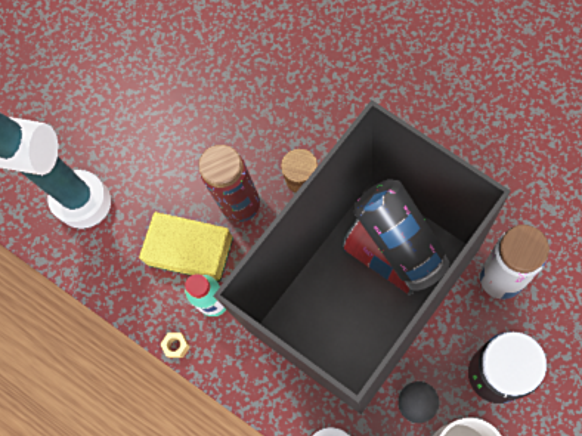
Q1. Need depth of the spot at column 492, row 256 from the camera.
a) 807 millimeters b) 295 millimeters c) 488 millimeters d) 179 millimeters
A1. a

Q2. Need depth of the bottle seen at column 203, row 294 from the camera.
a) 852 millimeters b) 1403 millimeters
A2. a

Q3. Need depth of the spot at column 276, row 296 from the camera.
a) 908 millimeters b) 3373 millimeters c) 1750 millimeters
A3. a

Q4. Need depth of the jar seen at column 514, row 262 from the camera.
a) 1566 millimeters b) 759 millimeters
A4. b

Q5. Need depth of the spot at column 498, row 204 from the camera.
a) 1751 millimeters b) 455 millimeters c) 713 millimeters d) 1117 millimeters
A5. c

